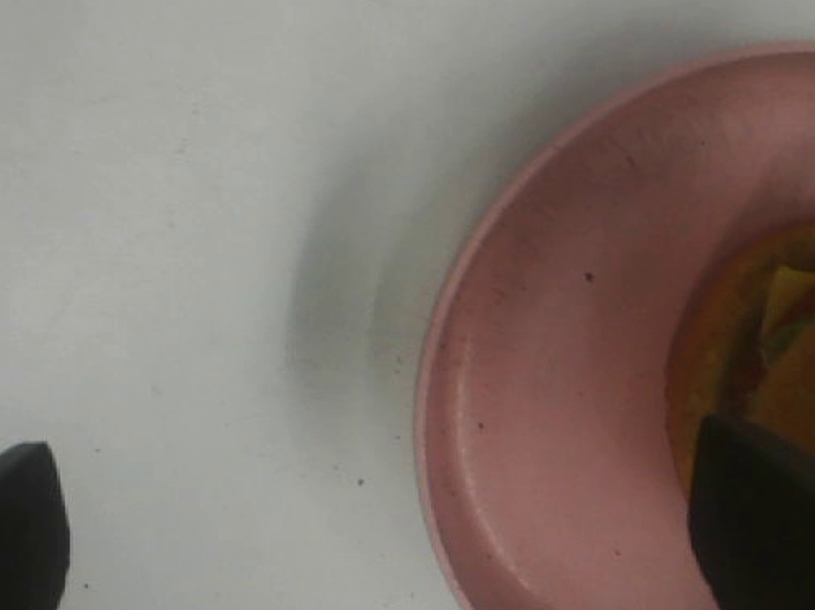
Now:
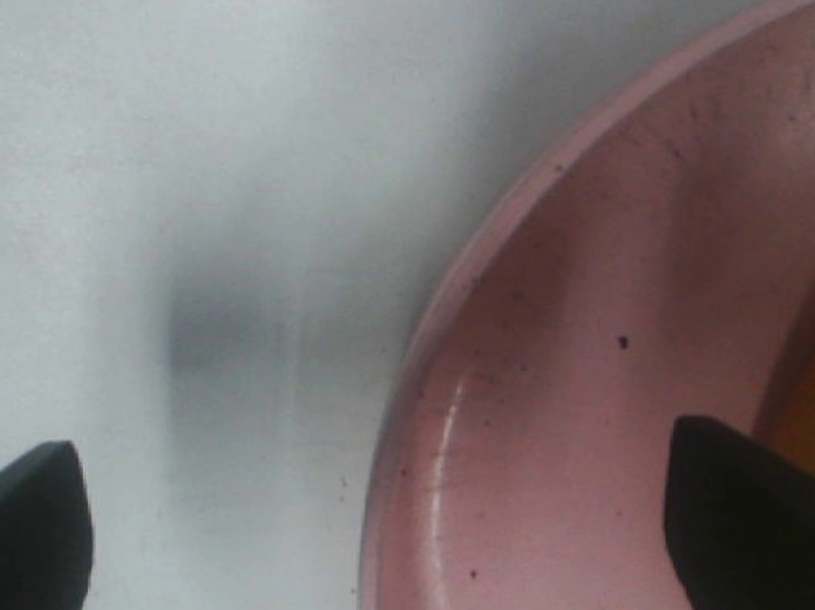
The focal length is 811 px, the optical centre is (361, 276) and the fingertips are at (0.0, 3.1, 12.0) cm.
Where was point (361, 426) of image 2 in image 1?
[414, 322]
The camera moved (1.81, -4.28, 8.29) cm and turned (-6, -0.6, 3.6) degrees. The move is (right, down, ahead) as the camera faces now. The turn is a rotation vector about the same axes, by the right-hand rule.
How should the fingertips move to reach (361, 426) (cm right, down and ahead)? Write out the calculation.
In image 1: (414, 322)
Lens distortion: small
With the camera's turn undone = (414, 322) rotated by (6, 0.6, -3.6) degrees = (423, 233)
Disparity in y = 233 - 426 = -193 px
Pixels from centre = 233 - 276 = -43 px
Depth = (focal length * move down - pixels from centre * move ahead) / disparity = (811 * (-4.28) - (-43) * 8.29) / (-193) = (-3471.08 - (-356.47)) / (-193) = -3114.61 / (-193) = 16.1 cm
Right of the camera = (x - centre x) * depth / focal length = (361 - 361) * 16.1 / 811 = 0.0 cm
Down from the camera = (y - centre y) * depth / focal length = (426 - 276) * 16.1 / 811 = 3.0 cm
From the fingertips = (right, down, depth) - fingertips = (0.0, 3.0, 16.1) - (0.0, 3.1, 12.0) = (0.0, -0.1, 4.1) cm
If I closed now, would that point be between the fingertips? no
